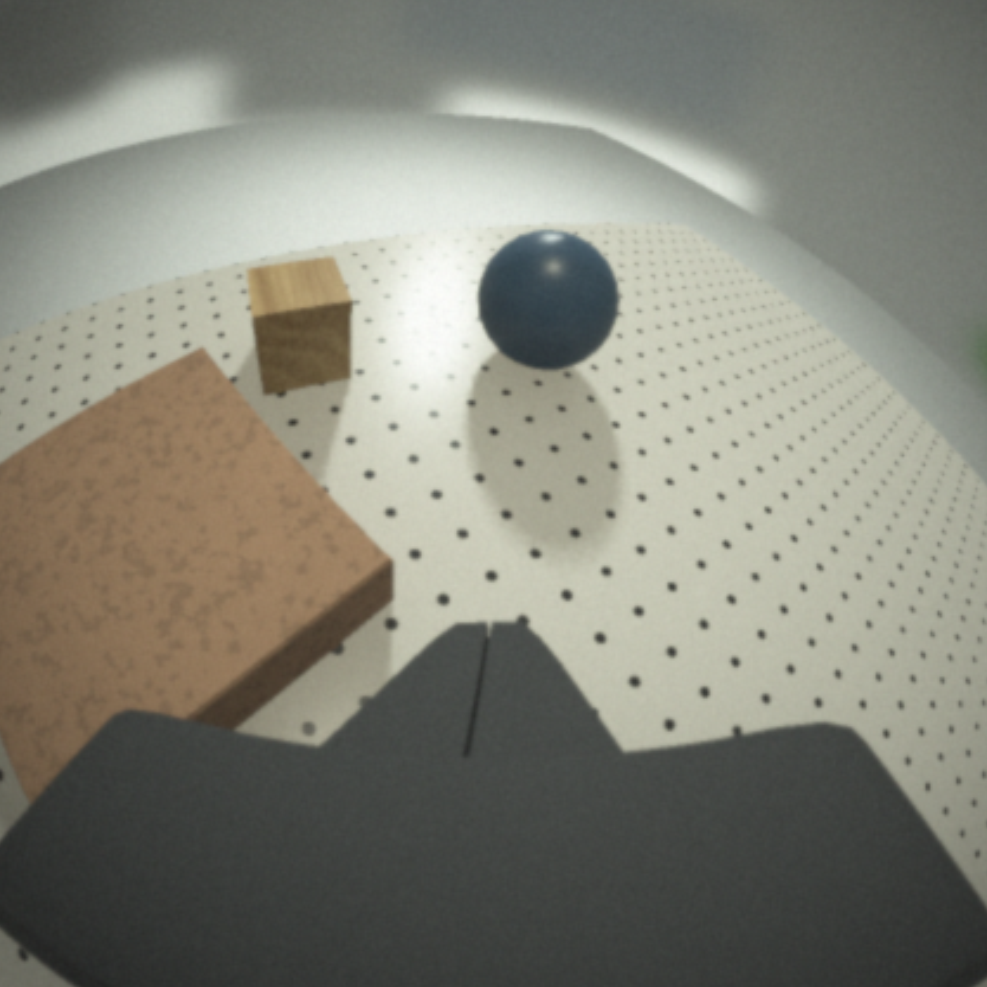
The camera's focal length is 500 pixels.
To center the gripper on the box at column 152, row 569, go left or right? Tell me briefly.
Left, that's it.
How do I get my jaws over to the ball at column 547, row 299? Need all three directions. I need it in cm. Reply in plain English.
To get to the ball at column 547, row 299: 1.6 centimetres to the right, 7.7 centimetres up and 7.7 centimetres forward.
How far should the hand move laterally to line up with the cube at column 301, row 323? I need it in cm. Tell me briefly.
My estimate is 6.6 centimetres to the left.
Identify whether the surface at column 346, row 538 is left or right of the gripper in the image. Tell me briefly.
Left, as far as I can tell.
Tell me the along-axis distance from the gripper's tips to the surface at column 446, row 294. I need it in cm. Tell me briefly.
14.6 centimetres from the fingertips.
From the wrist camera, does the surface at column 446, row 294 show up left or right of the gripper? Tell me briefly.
That's left.
